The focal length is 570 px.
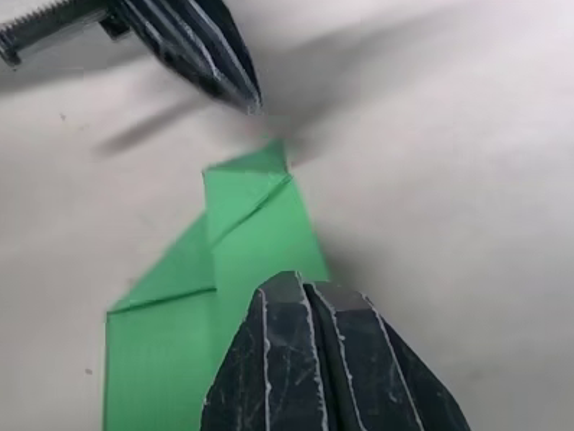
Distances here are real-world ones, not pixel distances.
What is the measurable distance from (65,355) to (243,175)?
0.08 metres

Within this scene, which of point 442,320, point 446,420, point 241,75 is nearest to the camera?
point 446,420

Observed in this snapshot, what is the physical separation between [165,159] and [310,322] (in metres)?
0.17

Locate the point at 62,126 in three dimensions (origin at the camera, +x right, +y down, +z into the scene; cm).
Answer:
(-10.4, -4.1, 25.7)

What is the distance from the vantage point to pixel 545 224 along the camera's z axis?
0.567ft

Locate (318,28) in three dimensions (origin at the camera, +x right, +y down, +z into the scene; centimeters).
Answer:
(1.4, -8.8, 26.6)

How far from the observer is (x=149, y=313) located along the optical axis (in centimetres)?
17.4

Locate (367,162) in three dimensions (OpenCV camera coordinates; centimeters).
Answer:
(2.8, -1.9, 20.2)

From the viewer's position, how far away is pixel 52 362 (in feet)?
0.56

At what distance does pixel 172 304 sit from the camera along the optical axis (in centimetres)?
17.2

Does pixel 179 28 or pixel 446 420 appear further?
pixel 179 28

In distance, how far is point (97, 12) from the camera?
8.46 inches

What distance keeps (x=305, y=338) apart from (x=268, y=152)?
148 mm

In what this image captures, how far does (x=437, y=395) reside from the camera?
0.07 metres

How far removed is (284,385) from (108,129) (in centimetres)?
21.0

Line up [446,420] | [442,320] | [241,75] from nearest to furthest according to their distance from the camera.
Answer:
[446,420], [442,320], [241,75]

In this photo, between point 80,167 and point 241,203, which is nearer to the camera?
point 241,203

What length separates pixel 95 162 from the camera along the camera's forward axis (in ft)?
0.77

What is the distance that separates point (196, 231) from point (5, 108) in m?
0.14

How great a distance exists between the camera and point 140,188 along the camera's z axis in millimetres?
221

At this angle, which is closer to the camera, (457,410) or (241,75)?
(457,410)

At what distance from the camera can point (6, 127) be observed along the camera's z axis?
263mm

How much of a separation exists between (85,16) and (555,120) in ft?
0.58
